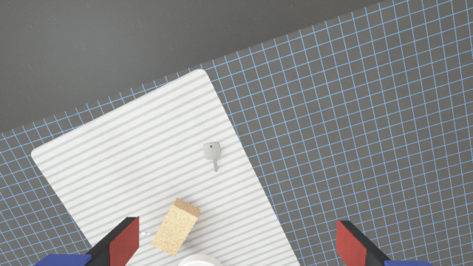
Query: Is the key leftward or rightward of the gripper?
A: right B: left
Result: B
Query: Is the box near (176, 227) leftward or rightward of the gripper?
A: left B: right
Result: A
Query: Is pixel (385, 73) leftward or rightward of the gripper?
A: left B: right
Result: B
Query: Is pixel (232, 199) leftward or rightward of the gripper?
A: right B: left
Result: B
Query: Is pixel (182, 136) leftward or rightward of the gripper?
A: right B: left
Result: B
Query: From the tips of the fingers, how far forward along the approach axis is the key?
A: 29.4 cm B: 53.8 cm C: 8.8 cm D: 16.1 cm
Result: A
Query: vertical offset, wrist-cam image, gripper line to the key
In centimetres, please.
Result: 0.6 cm up.
